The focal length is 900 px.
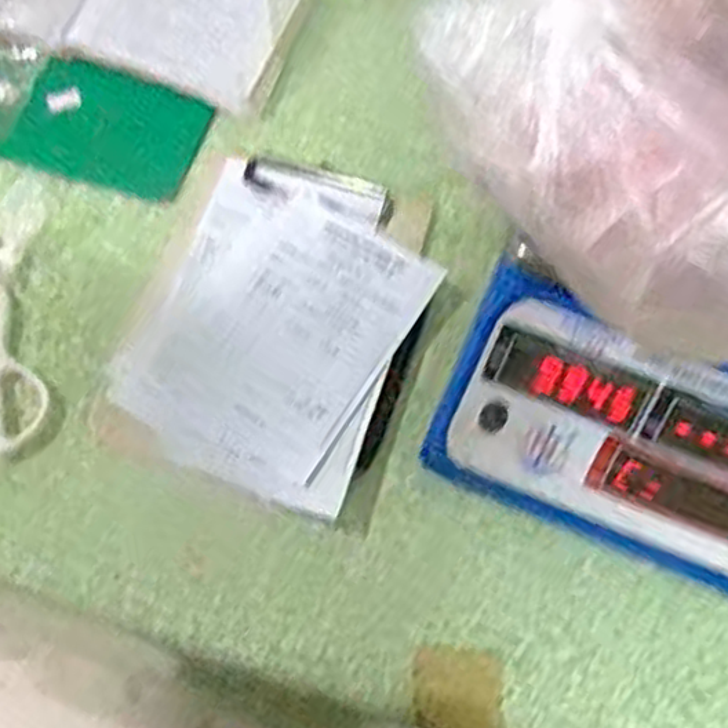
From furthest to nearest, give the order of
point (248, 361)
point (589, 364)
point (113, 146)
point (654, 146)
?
point (113, 146) → point (248, 361) → point (589, 364) → point (654, 146)

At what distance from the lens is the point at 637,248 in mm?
335

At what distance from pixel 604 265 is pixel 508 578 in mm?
212

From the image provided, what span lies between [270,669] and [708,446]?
24.7cm

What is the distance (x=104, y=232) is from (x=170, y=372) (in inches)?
4.65

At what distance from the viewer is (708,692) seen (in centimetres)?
47.5

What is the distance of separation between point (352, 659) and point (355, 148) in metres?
0.338

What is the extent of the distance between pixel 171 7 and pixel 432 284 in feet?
0.928

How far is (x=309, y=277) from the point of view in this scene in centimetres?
54.8

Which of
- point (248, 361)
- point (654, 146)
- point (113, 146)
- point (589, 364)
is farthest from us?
point (113, 146)

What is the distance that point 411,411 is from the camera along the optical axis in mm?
529

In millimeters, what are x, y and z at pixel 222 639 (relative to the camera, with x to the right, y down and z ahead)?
(-73, 143, 453)

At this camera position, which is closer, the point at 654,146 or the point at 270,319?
the point at 654,146

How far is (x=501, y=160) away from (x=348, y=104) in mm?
292

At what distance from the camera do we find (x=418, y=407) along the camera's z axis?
0.532m

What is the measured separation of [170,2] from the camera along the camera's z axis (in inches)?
25.34

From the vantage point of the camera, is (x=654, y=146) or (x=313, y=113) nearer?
(x=654, y=146)

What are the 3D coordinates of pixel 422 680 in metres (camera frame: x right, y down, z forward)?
(0.030, 0.164, 0.458)

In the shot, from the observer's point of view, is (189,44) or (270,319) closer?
(270,319)

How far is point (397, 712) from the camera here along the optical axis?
45.2 centimetres

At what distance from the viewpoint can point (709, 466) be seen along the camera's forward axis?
46.6 centimetres

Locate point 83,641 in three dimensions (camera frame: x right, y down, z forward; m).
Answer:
(-0.380, 0.376, 1.164)

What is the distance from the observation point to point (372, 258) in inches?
21.94
